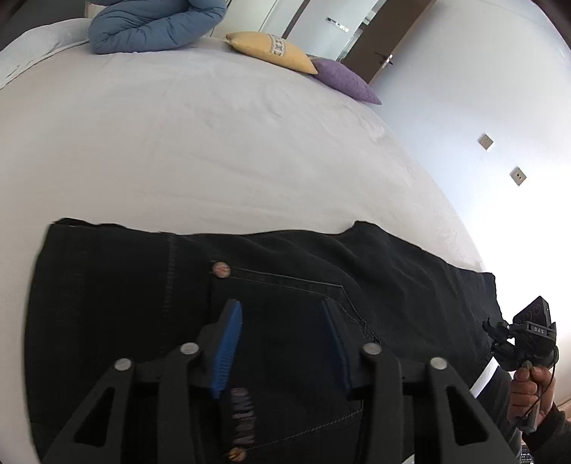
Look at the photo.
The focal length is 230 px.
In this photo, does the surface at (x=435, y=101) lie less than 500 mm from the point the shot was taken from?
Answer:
nope
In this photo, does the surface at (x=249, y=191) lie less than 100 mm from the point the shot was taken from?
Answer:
nope
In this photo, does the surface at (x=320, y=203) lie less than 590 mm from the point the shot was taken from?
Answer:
yep
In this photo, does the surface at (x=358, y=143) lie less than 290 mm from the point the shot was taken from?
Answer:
nope
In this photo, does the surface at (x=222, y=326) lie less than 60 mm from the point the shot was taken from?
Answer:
nope
